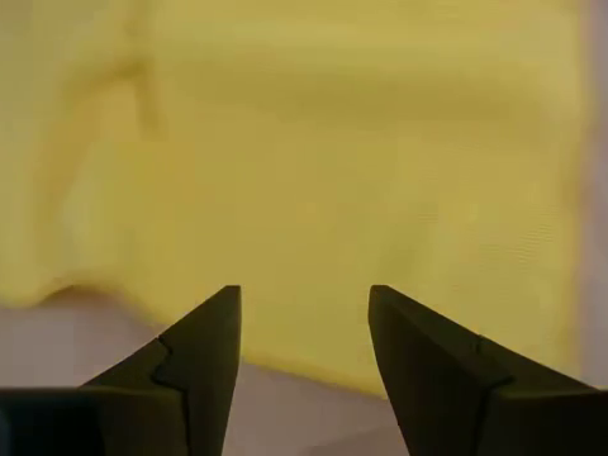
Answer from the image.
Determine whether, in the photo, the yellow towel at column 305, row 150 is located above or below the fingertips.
The yellow towel at column 305, row 150 appears above the fingertips in the photo.

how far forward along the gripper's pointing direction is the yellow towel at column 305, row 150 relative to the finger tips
10.9 centimeters in the pointing direction.

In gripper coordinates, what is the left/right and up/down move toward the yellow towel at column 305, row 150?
It's 0.5 centimeters to the right and 2.1 centimeters up.

